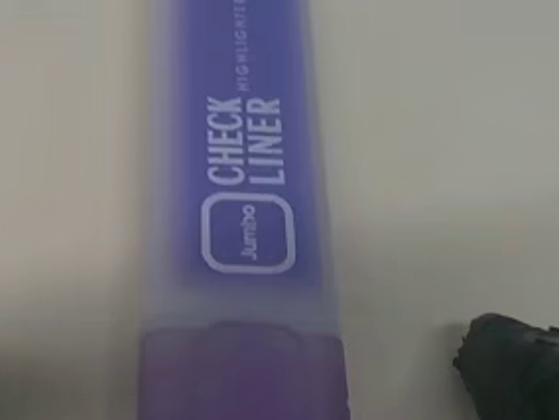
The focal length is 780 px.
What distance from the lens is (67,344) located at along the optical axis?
109mm

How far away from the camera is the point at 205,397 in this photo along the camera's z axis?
0.309 feet

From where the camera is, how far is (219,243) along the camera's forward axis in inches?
4.23

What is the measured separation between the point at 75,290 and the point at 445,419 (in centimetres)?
5.7

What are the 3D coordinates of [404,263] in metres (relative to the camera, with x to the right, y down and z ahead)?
(0.019, 0.009, 0.127)

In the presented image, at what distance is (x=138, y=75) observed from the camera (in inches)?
5.54

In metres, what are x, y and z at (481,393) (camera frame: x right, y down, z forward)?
(0.025, 0.023, 0.099)

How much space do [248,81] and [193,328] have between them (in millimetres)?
43

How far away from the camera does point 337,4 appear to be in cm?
15.9

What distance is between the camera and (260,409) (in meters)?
0.094

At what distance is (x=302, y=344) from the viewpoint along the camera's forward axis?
0.101 metres

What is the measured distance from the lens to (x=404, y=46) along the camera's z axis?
155 millimetres

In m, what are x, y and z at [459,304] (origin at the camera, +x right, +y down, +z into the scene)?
(0.027, 0.015, 0.124)

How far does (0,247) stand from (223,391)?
45 mm

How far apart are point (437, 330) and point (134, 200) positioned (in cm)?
5.1

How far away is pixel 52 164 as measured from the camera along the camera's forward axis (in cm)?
12.7
